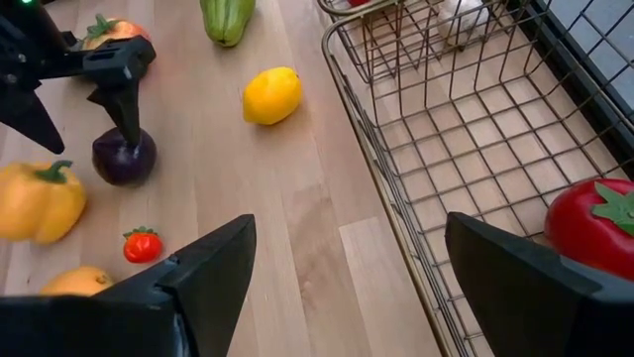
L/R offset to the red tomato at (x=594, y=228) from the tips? Right by 17 cm.
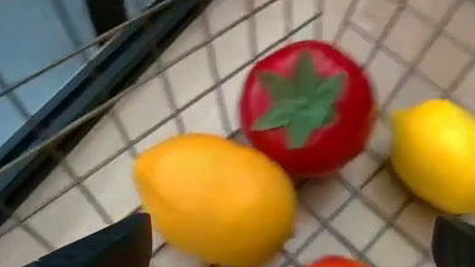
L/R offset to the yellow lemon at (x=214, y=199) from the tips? Left by 3 cm.
